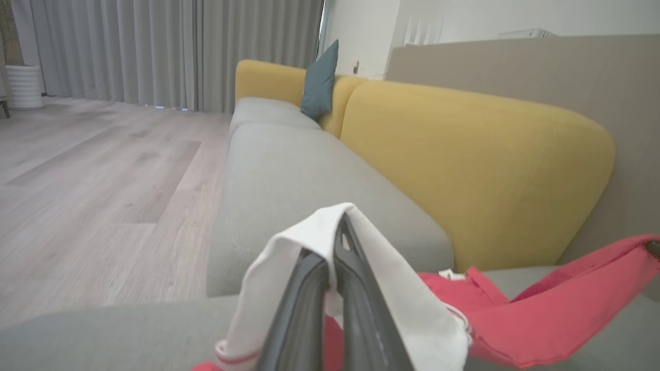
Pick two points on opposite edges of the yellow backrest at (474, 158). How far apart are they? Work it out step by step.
Physical span: about 47.4 cm
Edge pixels: (457, 268), (485, 95)
Span in the image = sqrt((485 - 457)^2 + (268 - 95)^2) = 175 px
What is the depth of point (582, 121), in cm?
51.3
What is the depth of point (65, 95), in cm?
265.6
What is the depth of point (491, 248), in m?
0.592
